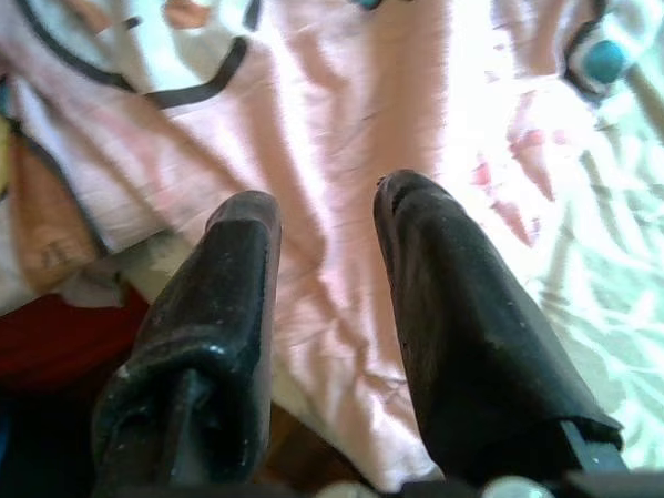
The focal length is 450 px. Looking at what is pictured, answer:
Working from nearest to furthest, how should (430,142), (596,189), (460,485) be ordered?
(460,485)
(430,142)
(596,189)

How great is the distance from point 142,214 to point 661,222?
334mm

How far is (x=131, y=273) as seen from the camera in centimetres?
34.1

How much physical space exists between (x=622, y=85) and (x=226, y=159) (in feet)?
0.899

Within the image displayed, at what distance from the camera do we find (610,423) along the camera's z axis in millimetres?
67

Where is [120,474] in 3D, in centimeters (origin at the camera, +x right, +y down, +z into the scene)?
(-2.9, 3.1, 6.0)

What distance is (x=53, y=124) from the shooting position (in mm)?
276

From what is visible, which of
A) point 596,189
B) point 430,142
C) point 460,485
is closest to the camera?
point 460,485

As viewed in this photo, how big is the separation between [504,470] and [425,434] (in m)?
0.014

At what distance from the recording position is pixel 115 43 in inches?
10.61

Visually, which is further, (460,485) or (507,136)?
(507,136)

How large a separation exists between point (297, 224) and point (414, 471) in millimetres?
159

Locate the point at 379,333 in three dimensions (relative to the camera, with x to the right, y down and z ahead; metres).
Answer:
(0.027, 0.049, 0.257)

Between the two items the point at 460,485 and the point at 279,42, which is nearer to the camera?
the point at 460,485

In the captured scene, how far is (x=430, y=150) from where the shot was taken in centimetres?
24.7

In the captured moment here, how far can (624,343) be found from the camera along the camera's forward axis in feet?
0.866

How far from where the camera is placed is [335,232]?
0.266 metres

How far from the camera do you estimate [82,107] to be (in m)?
0.276

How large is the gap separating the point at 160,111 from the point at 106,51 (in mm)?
49

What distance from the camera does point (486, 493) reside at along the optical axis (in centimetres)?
5.7

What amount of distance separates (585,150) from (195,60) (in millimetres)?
262

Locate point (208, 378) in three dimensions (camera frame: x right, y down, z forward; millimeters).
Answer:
(-20, 21, 70)
